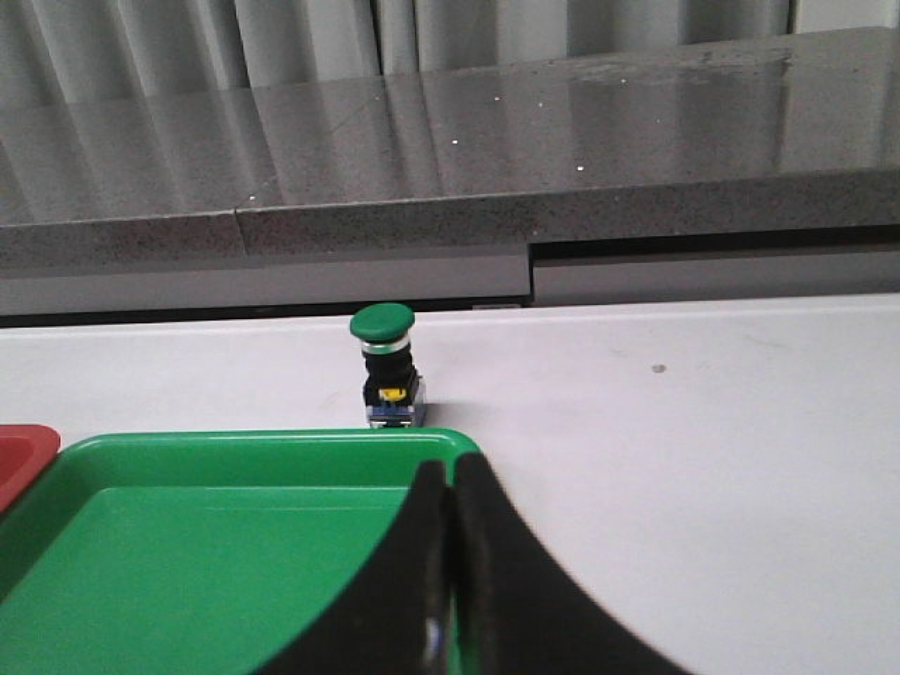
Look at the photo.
The green tray at (161, 551) lies roughly 0.301 m from the fingertips.
The remaining forward travel before the fingers are even with the green button at (383, 322) is 0.274 m.
The lateral shift required before the jaws line up with the green button at (383, 322) is 0.041 m left.
